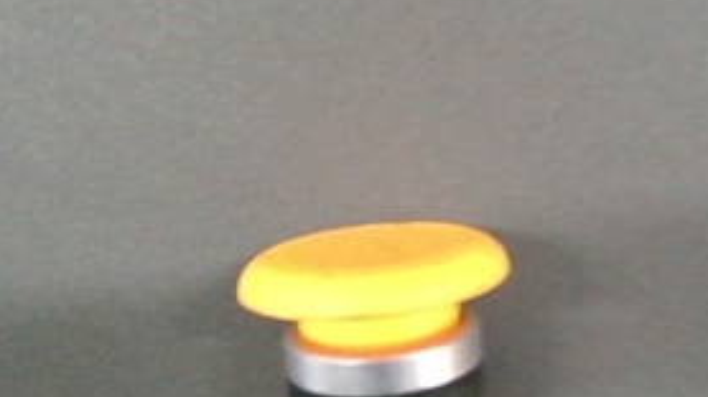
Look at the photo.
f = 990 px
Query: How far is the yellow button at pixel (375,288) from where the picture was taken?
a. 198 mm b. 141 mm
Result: b.
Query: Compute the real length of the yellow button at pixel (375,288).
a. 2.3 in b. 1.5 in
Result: b.
